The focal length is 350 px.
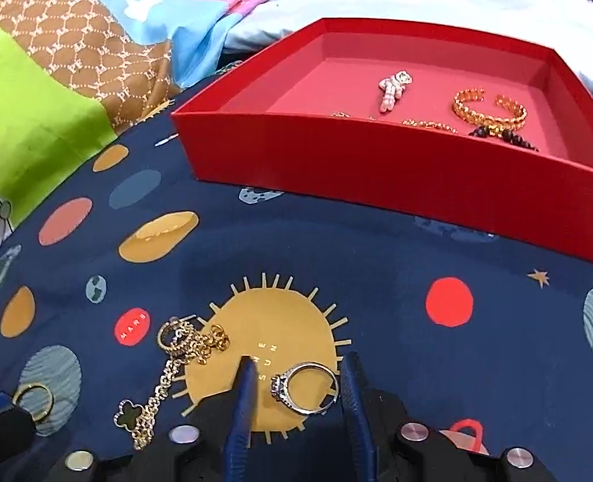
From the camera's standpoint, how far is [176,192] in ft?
0.703

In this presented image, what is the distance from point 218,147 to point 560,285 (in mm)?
186

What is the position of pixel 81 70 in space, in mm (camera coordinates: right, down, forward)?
(-232, -193, 302)

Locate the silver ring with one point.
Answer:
(307, 389)

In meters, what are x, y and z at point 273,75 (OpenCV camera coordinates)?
(-0.018, -0.137, 0.268)

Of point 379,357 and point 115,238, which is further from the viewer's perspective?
point 115,238

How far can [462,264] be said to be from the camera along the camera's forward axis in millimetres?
141

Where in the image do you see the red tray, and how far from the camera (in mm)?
(413,182), 152 mm

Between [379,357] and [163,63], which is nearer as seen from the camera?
[379,357]

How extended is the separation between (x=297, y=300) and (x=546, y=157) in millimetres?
119

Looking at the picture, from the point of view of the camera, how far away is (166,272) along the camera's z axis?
0.168 meters

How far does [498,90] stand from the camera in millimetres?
263

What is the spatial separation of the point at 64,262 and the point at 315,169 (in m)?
0.163

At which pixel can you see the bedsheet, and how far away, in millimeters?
[499,370], 108 millimeters

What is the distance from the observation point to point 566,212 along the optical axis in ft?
0.399

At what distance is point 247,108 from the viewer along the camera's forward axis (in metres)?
0.247

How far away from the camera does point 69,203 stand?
0.783ft

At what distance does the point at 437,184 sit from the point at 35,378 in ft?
0.709

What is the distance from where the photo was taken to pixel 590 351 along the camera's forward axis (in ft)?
0.336

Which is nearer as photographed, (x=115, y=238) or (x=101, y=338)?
(x=101, y=338)
